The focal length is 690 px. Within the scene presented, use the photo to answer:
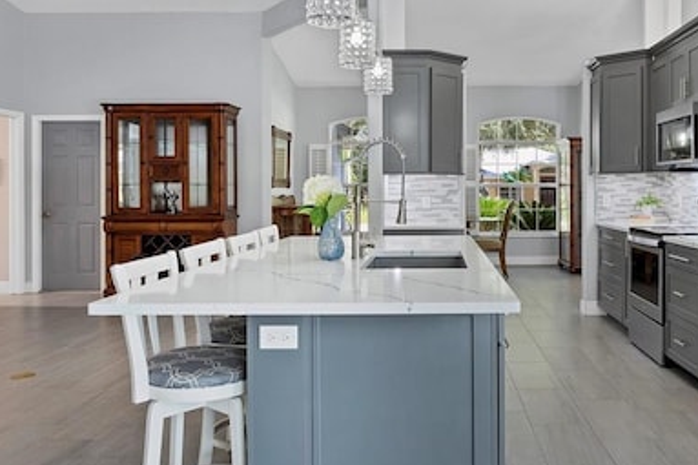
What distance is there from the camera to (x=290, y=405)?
2.09 m

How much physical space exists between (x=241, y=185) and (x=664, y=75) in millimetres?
4620

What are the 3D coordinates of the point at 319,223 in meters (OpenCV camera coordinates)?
(-0.11, -0.04, 2.88)

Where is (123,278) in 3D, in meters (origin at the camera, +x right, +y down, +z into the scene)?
(-0.71, 0.14, 2.31)

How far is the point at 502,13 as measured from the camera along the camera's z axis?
26.0 feet

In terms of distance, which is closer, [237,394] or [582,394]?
[237,394]

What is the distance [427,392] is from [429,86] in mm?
4239

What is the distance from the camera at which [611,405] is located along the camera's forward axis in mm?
3645

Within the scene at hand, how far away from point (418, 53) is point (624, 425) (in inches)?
144

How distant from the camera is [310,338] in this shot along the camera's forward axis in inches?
82.8

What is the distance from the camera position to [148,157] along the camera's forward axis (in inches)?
298

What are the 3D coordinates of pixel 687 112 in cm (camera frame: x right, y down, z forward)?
(239, -85, 457)

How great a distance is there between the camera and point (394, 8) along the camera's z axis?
20.4 feet

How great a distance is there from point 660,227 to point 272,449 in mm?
4026

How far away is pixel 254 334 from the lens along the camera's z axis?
6.89 feet

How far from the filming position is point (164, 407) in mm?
2203

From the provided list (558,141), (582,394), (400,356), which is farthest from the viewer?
(558,141)

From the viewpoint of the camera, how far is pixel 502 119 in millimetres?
10037

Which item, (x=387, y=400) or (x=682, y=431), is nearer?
(x=387, y=400)

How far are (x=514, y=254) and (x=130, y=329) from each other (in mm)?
8671

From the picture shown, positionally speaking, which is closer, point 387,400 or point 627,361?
point 387,400

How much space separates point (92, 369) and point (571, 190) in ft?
22.5

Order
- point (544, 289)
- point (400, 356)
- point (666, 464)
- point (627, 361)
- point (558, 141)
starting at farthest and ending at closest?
point (558, 141) → point (544, 289) → point (627, 361) → point (666, 464) → point (400, 356)
